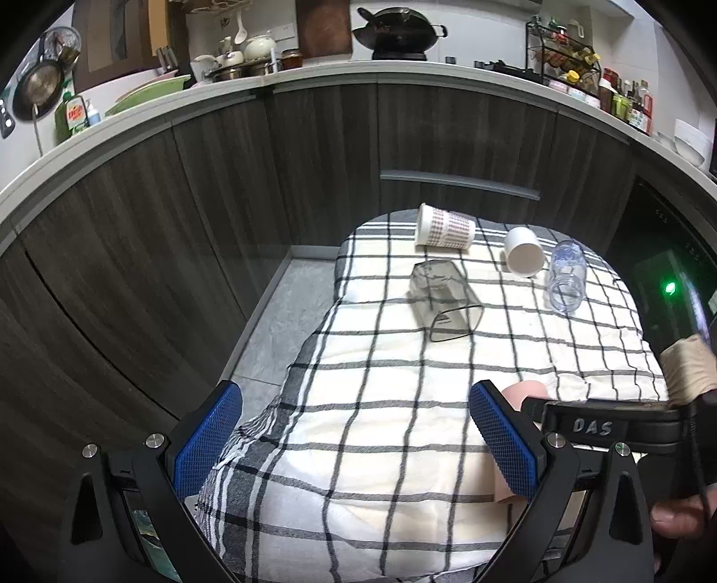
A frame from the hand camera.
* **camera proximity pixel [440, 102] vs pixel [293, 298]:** pixel [440, 102]
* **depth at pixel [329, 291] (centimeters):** 109.5
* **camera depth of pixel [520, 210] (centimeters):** 83.8
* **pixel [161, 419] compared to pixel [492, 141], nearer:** pixel [161, 419]
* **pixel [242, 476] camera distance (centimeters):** 19.3
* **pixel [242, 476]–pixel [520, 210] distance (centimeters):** 107.6
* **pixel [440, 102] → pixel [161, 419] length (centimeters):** 114.2
